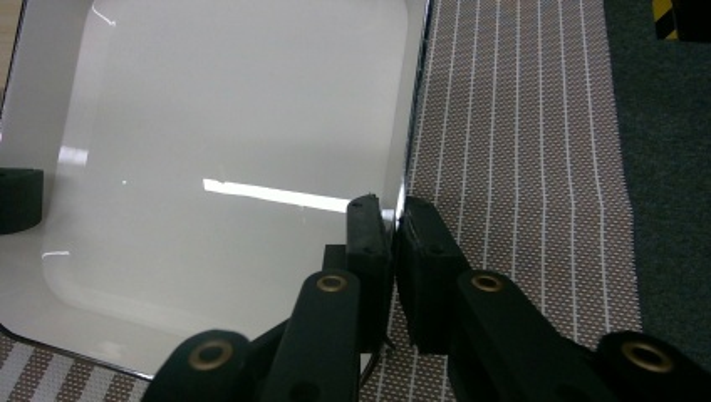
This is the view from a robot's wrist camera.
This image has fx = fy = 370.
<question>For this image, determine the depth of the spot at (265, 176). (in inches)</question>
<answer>The depth of the spot at (265, 176) is 4.5 inches.</answer>
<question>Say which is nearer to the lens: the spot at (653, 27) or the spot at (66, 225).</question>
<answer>Looking at the spot at (653, 27) and the spot at (66, 225), what sits nearer the lens is the spot at (66, 225).</answer>
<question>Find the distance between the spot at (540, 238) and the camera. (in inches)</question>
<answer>Looking through the camera, the spot at (540, 238) is about 6.9 inches away.</answer>
